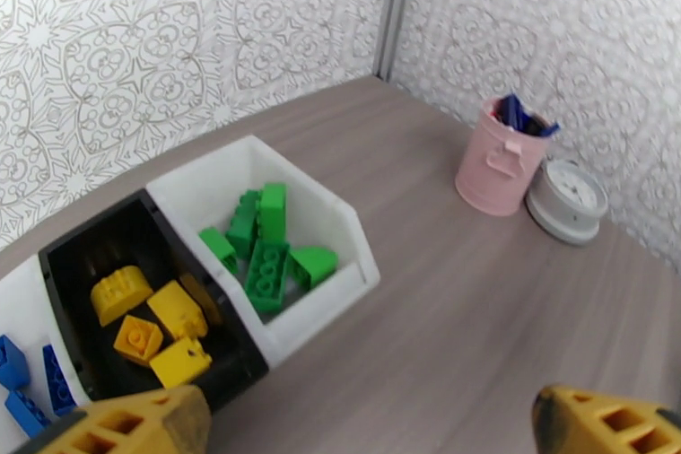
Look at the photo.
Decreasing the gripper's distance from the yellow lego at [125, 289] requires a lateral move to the left.
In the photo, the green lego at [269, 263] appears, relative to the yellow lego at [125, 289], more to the right.
